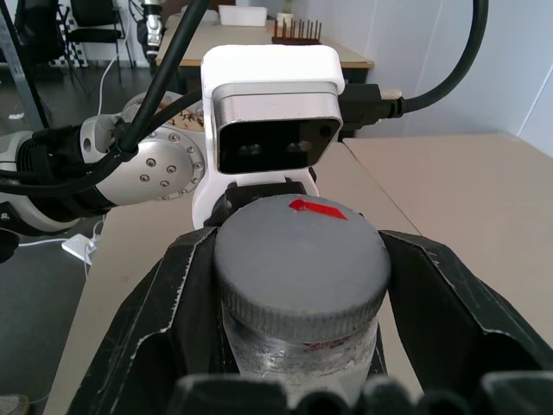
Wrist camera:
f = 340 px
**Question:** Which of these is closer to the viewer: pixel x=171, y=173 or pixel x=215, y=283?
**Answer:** Pixel x=215, y=283

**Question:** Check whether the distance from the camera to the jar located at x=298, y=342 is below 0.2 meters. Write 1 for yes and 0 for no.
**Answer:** 1

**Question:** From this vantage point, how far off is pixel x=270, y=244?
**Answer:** 0.091 meters

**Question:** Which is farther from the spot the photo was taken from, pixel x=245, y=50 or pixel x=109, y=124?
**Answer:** Pixel x=109, y=124

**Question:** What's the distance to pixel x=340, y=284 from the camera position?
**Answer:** 0.080 meters

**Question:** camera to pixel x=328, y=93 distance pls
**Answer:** 0.111 meters

